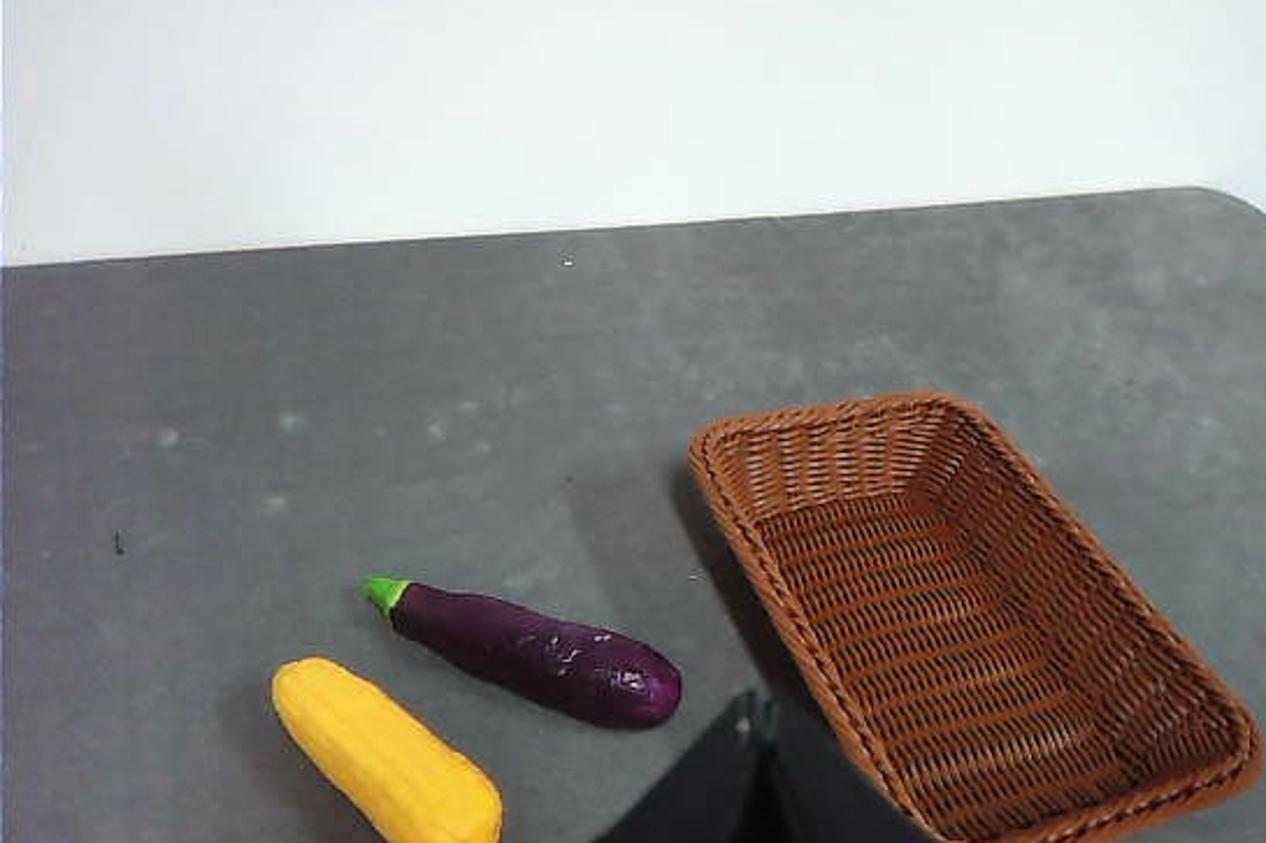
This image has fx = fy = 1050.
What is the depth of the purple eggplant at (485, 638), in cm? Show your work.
Actual span ~ 16.2 cm
Edge pixels: (372, 600), (676, 702)
Apparent span = sqrt((676 - 372)**2 + (702 - 600)**2) = 321 px
Depth = focal length * actual span / apparent span = 1050 * 16.2 / 321 = 53.0 cm
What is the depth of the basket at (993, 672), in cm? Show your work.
Actual span ~ 29.6 cm
Edge pixels: (769, 413), (1135, 831)
Apparent span = sqrt((1135 - 769)**2 + (831 - 413)**2) = 556 px
Depth = focal length * actual span / apparent span = 1050 * 29.6 / 556 = 55.9 cm
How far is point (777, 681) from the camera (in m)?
0.551
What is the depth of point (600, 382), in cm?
71.0
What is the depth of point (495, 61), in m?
0.729
